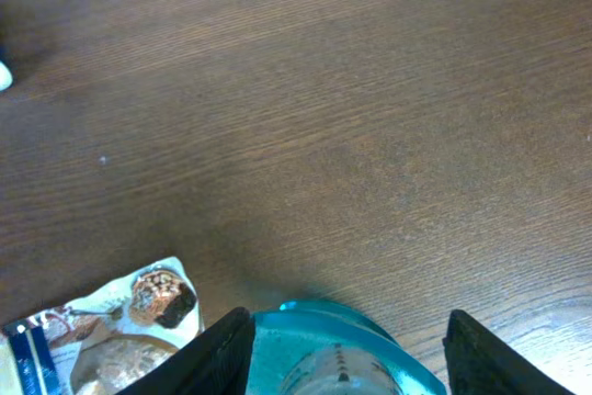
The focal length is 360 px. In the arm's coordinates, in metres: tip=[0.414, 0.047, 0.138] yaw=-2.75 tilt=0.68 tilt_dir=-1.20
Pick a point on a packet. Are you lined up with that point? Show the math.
Packet: pixel (83, 347)
Spot straight below the gripper: (345, 320)
Error right in the image ≈ -0.151 m
Error up in the image ≈ -0.024 m
Image right, in the arm's axes = (cos(yaw), sin(yaw)) = (cos(-2.75), sin(-2.75)) = (-0.924, -0.382)
Image up, in the arm's axes = (-sin(yaw), cos(yaw)) = (0.382, -0.924)
Move = error right · image right + error up · image up = -0.151 · (-0.924, -0.382) + (-0.024) · (0.382, -0.924) = (0.130, 0.080) m
Goal = tip + move = (0.414, 0.047) + (0.130, 0.080) = (0.544, 0.127) m
Distance to move = √(0.130² + 0.080²) = 0.153 m
Lined up (within 0.02 m)? 0.153 ≥ 0.02, so no
